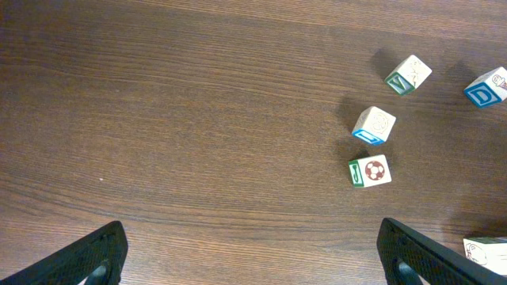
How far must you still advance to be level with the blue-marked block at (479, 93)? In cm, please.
~23.1 centimetres

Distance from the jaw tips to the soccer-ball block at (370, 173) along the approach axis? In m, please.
~0.160 metres

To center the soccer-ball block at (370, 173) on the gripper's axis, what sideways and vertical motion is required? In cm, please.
12.4 centimetres right, then 7.7 centimetres down

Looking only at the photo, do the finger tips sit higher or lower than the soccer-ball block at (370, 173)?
lower

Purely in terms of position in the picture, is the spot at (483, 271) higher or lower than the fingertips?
lower

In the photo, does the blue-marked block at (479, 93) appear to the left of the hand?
nope

